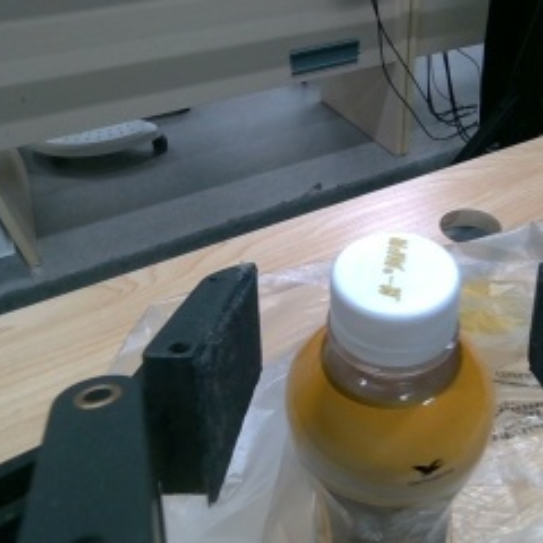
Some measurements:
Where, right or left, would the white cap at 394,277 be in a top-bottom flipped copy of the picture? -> right
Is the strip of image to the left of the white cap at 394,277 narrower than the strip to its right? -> no
